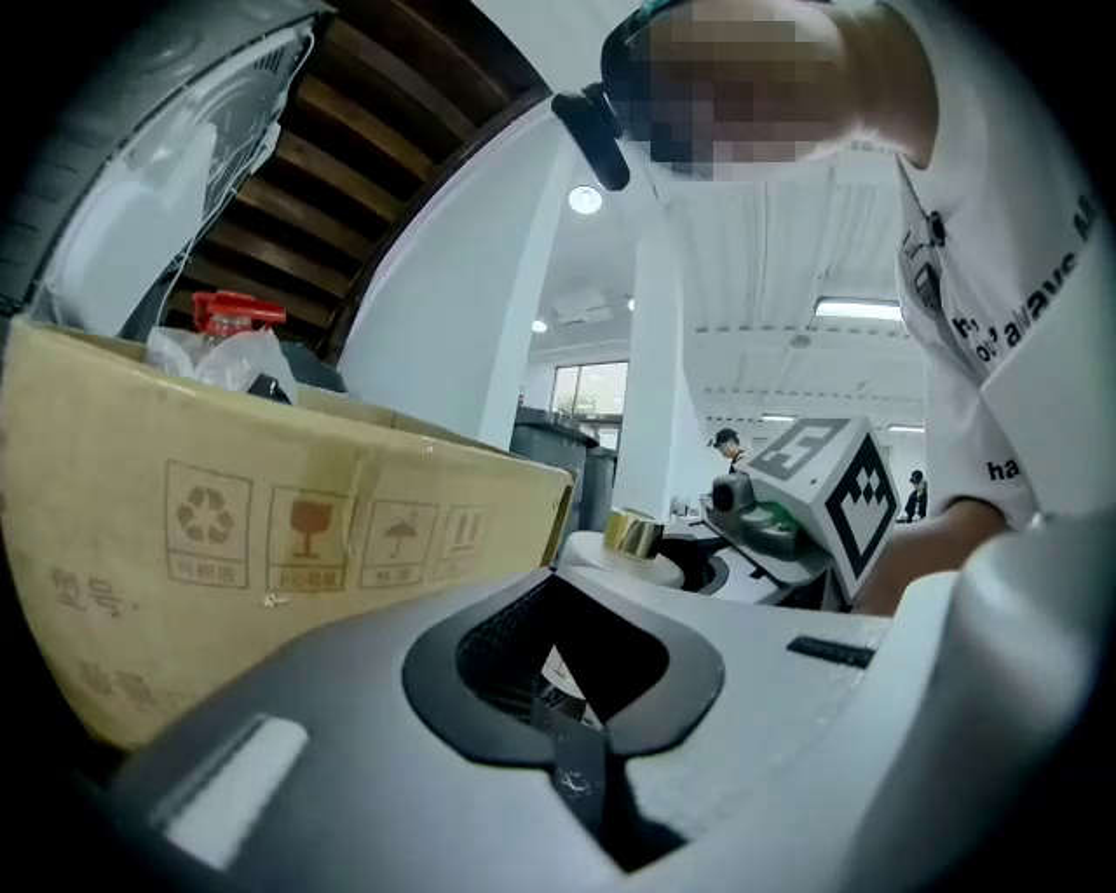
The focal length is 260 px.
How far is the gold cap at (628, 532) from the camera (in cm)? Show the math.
Physical size ≈ 2.7 cm
Edge pixels: (607, 526), (657, 541)
Size in pixels = √((657 − 607)² + (541 − 526)²) = 52 px
Distance from the camera = focal length × physical size ÷ size in pixels = 260 × 2.7 ÷ 52 = 13.5 cm
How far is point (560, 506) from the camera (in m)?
0.355
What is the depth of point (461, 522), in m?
0.213
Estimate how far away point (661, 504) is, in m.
1.114
